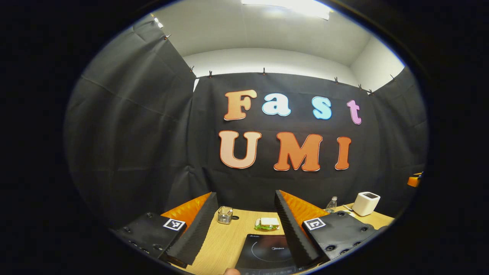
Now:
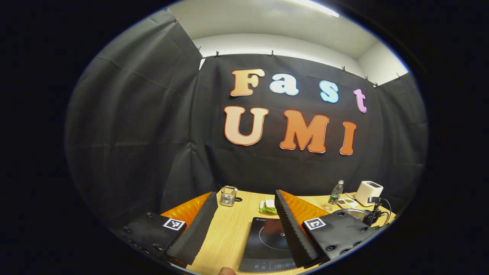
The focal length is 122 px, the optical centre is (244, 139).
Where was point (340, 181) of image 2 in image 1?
[334, 198]
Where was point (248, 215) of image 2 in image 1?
[243, 232]
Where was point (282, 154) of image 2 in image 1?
[277, 175]
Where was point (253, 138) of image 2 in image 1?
[247, 161]
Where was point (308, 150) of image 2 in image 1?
[302, 169]
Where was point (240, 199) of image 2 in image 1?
[237, 217]
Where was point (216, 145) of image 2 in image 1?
[213, 167]
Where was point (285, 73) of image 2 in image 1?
[277, 93]
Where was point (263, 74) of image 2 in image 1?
[255, 95]
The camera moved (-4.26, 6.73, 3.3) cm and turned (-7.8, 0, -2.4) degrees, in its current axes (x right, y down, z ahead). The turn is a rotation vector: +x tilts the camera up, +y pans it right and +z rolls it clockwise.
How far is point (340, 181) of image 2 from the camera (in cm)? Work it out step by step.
In image 1: (334, 198)
Lens distortion: too large to triangulate
Depth by eye ≈ 44.7 cm
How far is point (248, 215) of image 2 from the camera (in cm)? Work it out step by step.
In image 1: (243, 232)
Lens distortion: too large to triangulate
Depth by eye ≈ 48.0 cm
